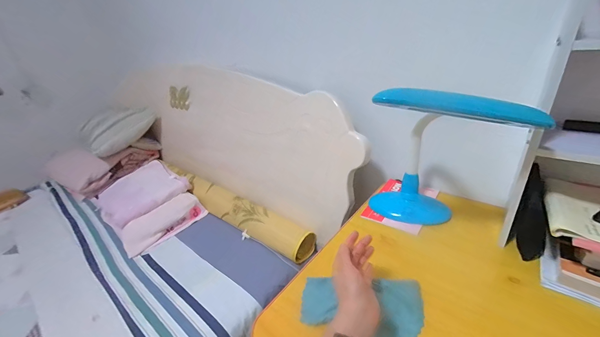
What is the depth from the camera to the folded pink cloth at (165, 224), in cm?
110.0
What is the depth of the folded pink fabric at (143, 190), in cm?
123.9
